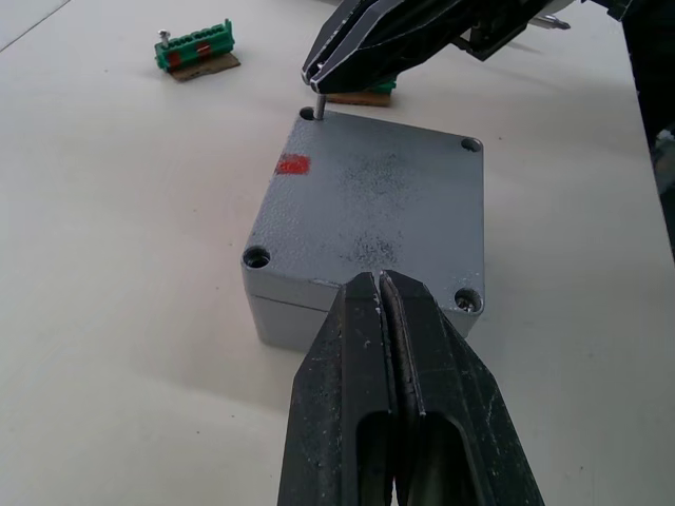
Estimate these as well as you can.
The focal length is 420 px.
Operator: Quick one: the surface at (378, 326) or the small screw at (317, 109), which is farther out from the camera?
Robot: The small screw at (317, 109), I'd say.
